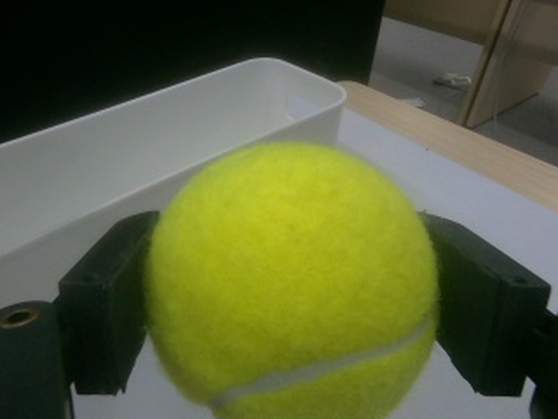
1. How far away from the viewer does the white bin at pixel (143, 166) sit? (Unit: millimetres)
274mm
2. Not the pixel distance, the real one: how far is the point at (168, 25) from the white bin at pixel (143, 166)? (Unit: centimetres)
85.9cm
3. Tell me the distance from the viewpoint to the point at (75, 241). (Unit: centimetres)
17.0cm
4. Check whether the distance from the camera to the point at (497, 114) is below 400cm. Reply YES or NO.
YES
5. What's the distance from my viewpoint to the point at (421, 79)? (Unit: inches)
81.9in
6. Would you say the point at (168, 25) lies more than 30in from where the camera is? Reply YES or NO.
YES
